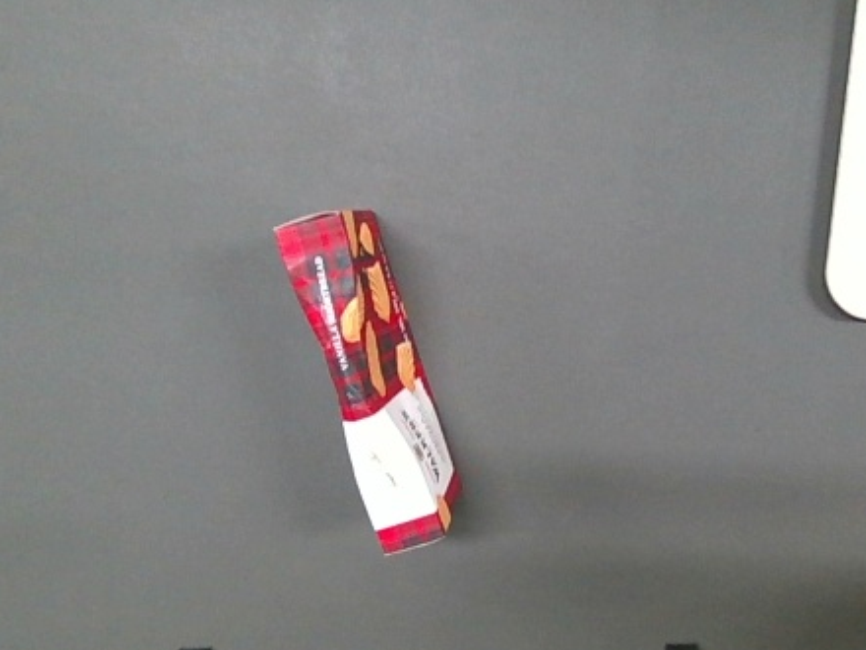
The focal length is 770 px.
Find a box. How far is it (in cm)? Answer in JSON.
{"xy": [369, 379], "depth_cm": 47.6}
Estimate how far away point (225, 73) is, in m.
0.516
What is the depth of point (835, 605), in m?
0.595
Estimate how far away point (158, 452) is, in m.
0.574
